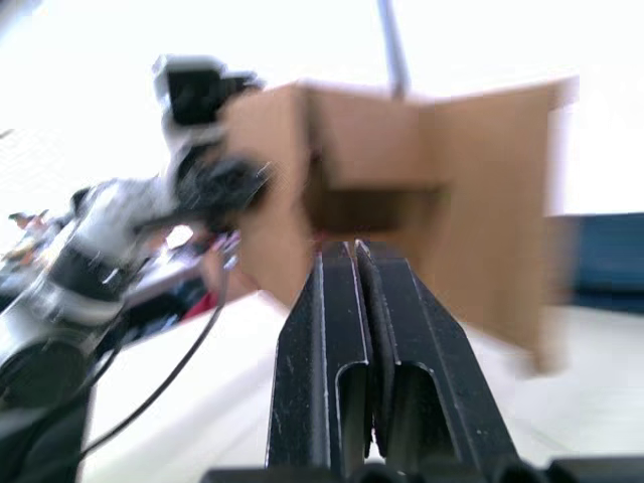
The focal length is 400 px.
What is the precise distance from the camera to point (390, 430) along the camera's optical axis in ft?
0.20

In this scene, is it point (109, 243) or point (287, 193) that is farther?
point (109, 243)

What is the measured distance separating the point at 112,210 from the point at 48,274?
0.220 ft

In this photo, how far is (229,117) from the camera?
230mm

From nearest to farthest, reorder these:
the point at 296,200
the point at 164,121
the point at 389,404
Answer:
the point at 389,404, the point at 296,200, the point at 164,121

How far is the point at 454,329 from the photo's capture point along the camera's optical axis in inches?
2.58

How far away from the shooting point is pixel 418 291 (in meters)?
0.07

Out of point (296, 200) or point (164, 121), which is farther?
point (164, 121)

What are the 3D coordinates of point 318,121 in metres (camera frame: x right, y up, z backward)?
(-0.002, 0.052, -0.173)

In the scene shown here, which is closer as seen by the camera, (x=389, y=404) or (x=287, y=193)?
(x=389, y=404)

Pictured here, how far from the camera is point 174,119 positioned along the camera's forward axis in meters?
0.23

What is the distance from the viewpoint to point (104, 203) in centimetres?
27.8

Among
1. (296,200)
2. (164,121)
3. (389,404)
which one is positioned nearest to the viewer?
(389,404)

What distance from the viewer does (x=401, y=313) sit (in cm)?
6.5

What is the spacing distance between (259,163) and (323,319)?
0.15 metres

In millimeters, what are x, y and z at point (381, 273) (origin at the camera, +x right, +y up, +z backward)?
(11, -6, -73)

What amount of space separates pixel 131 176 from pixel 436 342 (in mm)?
288

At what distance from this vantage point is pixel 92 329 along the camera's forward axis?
0.30 m

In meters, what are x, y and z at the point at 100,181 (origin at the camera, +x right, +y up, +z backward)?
(-0.167, 0.043, -0.293)

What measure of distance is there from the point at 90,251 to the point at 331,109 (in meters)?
0.21

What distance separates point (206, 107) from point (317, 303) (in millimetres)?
206

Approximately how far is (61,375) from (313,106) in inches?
10.63

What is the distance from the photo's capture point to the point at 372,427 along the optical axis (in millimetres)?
64
